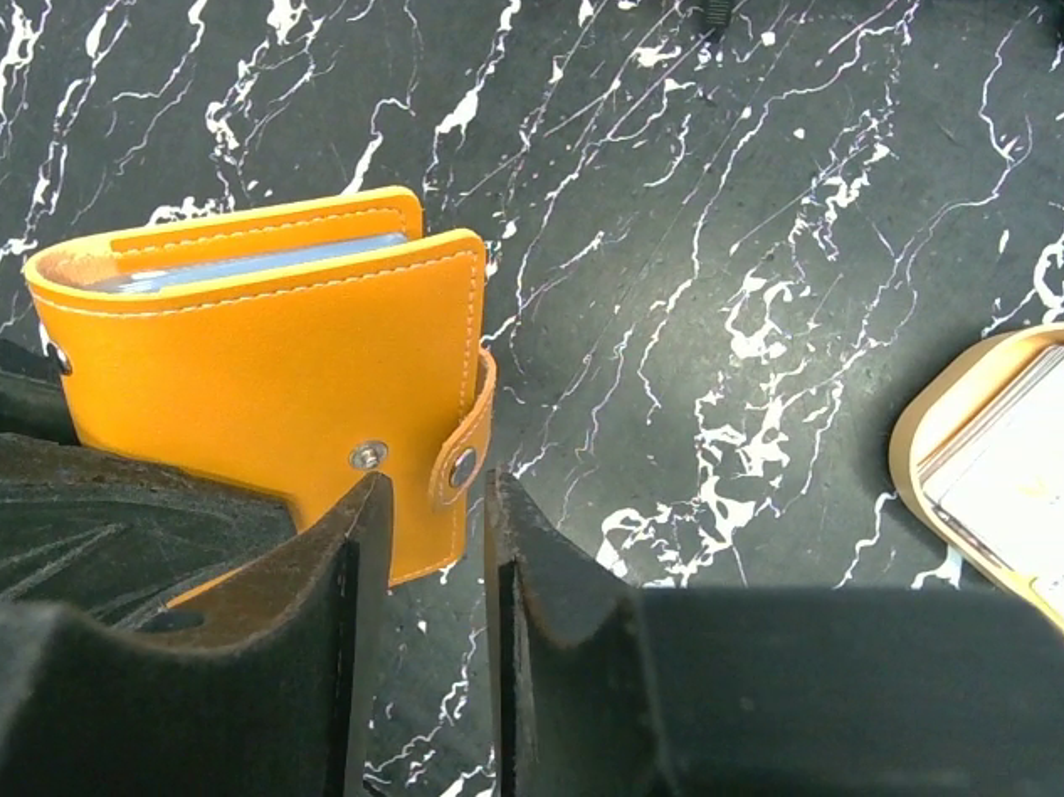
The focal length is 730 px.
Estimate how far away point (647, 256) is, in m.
0.366
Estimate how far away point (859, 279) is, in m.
0.342
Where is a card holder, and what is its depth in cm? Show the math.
Pixel: (279, 377)
Opposite edges: (80, 435), (495, 369)
Span in the image = √((495 − 80)² + (435 − 369)²) = 420 px
Real span ≈ 8.4 cm
Distance from the camera = focal length × real span ÷ span in the image = 730 × 8.4 ÷ 420 = 14.6 cm
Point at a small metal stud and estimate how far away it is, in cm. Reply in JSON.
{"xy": [368, 453], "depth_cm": 15.5}
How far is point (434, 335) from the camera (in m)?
0.141
